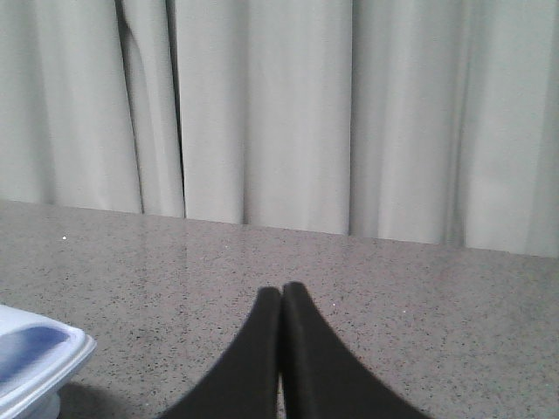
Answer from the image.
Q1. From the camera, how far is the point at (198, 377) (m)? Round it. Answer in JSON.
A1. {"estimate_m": 0.35}

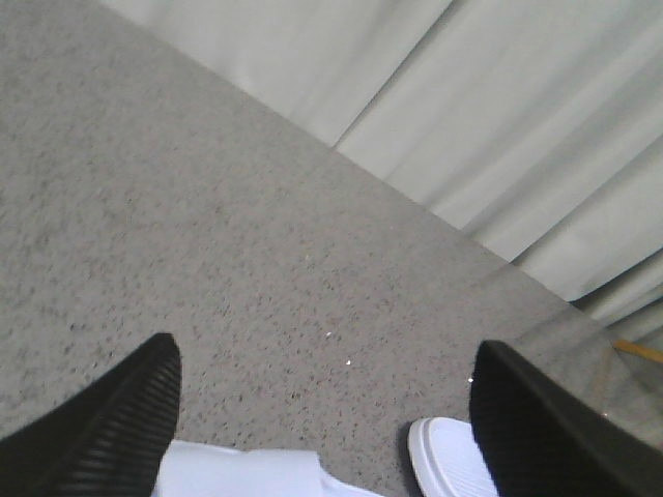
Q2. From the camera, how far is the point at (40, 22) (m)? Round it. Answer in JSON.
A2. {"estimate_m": 0.42}

